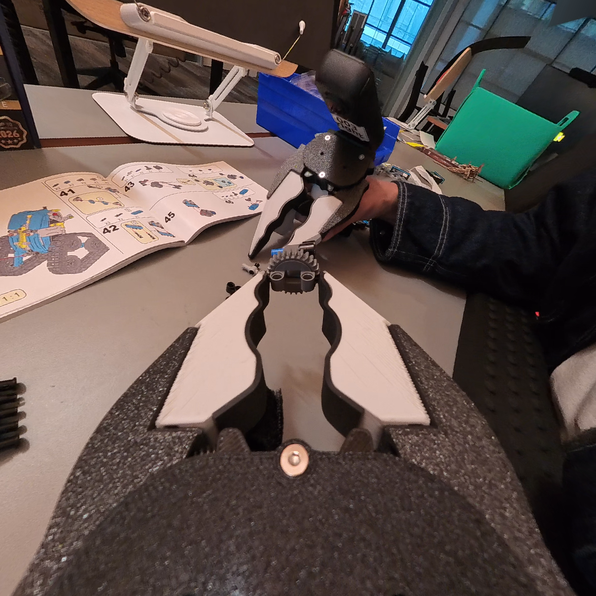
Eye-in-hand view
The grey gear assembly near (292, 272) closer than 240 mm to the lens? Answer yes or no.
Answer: yes
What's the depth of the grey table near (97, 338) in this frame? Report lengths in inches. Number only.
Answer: 6.7
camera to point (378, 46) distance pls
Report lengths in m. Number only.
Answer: 4.994
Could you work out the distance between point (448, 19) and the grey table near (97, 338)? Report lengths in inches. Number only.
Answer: 299.6
